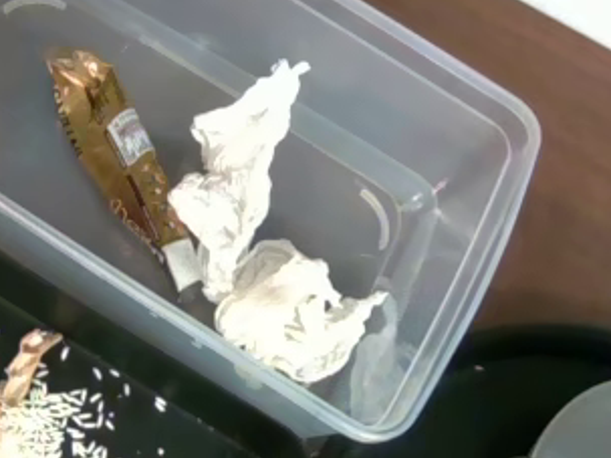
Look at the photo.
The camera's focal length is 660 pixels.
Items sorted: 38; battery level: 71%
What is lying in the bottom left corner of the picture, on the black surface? It is a scattering of small white grains that look like rice, with a brownish piece beside them.
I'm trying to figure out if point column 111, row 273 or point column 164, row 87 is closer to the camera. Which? point column 111, row 273
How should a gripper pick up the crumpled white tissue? Pinch it gently to avoid tearing.
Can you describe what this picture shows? A clear plastic container holds a brown and gold wrapper and crumpled white tissues, with white grains scattered on a black surface nearby and a brown surface behind.
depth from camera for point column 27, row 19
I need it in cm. 39.1
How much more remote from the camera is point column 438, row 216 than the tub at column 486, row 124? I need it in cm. 5.4
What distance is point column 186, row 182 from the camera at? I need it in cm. 32.6
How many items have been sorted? 38 items have been sorted.
